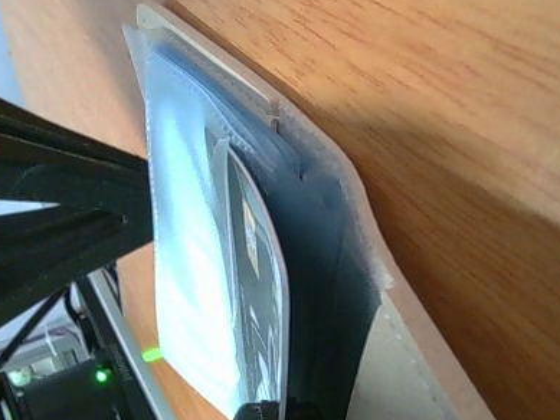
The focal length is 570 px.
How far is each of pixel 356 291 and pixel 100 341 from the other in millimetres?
375

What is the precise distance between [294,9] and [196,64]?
0.037m

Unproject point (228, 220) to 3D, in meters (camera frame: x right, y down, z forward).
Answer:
(-0.010, 0.002, 0.109)

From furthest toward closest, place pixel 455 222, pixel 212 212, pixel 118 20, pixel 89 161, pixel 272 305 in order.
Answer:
1. pixel 118 20
2. pixel 89 161
3. pixel 212 212
4. pixel 272 305
5. pixel 455 222

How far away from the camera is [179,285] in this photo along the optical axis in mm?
146

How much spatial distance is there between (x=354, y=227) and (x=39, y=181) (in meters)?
0.084

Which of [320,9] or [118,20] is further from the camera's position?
[118,20]

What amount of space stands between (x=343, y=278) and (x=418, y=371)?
2.0 cm

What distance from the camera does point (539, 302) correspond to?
5.8 centimetres

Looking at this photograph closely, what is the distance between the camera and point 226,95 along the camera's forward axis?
0.103 metres

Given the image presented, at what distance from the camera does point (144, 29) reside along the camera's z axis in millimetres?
134

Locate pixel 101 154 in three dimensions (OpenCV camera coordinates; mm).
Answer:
(-47, -14, 148)

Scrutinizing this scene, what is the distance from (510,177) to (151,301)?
0.214 m

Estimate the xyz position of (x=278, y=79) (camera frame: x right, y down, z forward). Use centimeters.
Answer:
(0.0, -2.1, 9.2)

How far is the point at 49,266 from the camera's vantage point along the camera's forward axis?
5.72 inches

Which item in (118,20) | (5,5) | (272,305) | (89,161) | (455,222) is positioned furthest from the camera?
(5,5)

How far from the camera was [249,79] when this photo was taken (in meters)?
0.097

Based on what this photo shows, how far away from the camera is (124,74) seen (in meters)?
0.174

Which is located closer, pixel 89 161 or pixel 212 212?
pixel 212 212

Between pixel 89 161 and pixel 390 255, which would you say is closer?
pixel 390 255

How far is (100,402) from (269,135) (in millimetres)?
330

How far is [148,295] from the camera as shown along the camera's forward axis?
25.4 cm

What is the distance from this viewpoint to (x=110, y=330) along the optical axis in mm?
393
